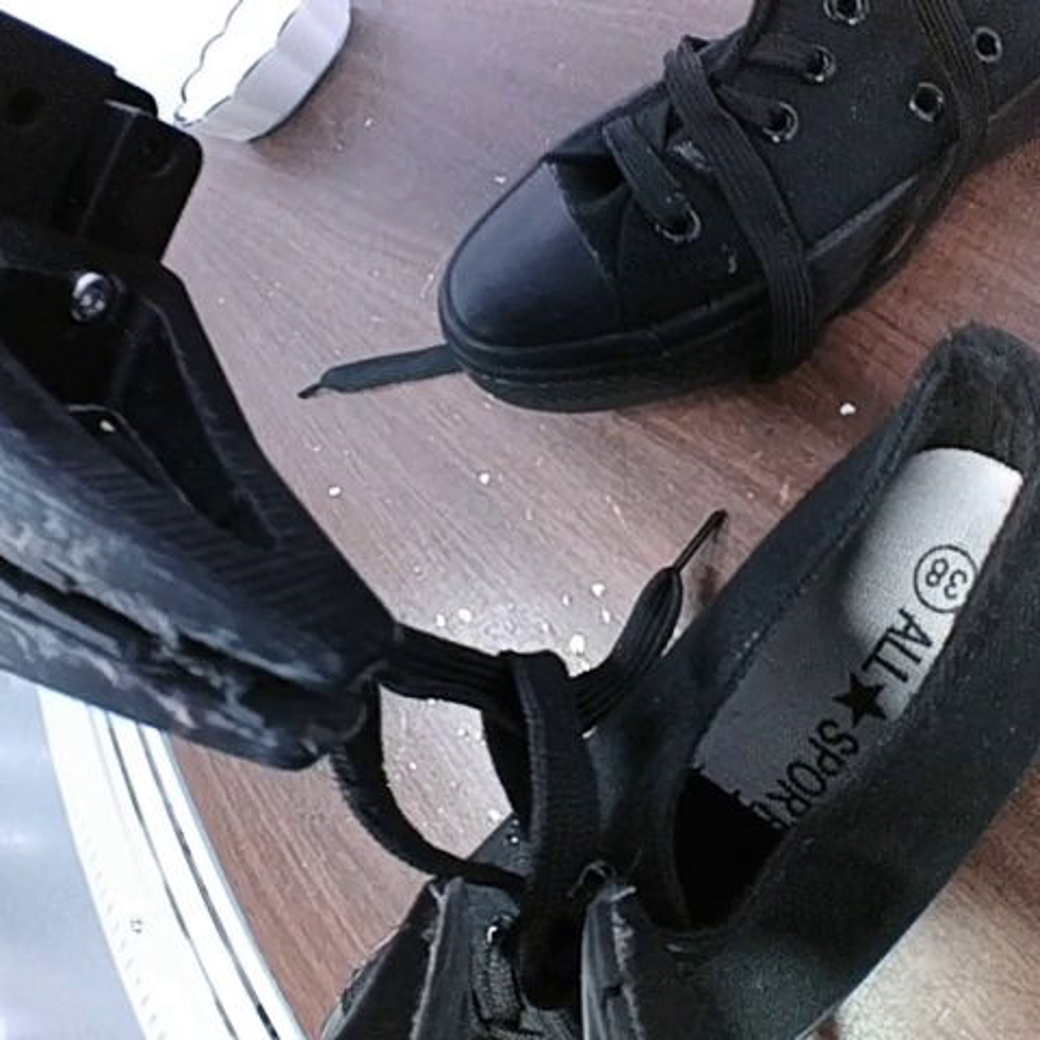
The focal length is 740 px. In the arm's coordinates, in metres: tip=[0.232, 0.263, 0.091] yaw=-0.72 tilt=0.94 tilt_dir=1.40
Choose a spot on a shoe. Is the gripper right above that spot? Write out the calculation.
Shoe: at (687, 239)
Spot straight below the gripper: (527, 908)
Offset right in the picture ≈ 0.022 m
Offset up in the picture ≈ 0.125 m
Picture right, in the arm's axes = (cos(yaw), sin(yaw)) = (cos(-0.72), sin(-0.72)) = (0.752, -0.659)
Picture up, in the arm's axes = (-sin(yaw), cos(yaw)) = (0.659, 0.752)
Move = offset right * picture right + offset up * picture up = 0.022 * (0.752, -0.659) + 0.125 * (0.659, 0.752) = (0.099, 0.080) m
New position = tip + move = (0.232, 0.263) + (0.099, 0.080) = (0.331, 0.343) m
Distance to move = sqrt(0.099^2 + 0.080^2) = 0.127 m
Lined up (within 0.02 m)? 0.127 >= 0.02, so no
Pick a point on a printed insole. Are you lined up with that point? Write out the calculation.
Printed insole: at (841, 666)
Spot straight below the gripper: (527, 908)
Offset right in the picture ≈ 0.034 m
Offset up in the picture ≈ 0.036 m
Picture right, in the arm's axes = (cos(yaw), sin(yaw)) = (cos(-0.72), sin(-0.72)) = (0.752, -0.659)
Picture up, in the arm's axes = (-sin(yaw), cos(yaw)) = (0.659, 0.752)
Move = offset right * picture right + offset up * picture up = 0.034 * (0.752, -0.659) + 0.036 * (0.659, 0.752) = (0.049, 0.005) m
New position = tip + move = (0.232, 0.263) + (0.049, 0.005) = (0.281, 0.268) m
Distance to move = sqrt(0.049^2 + 0.005^2) = 0.049 m
Lined up (within 0.02 m)? 0.049 >= 0.02, so no
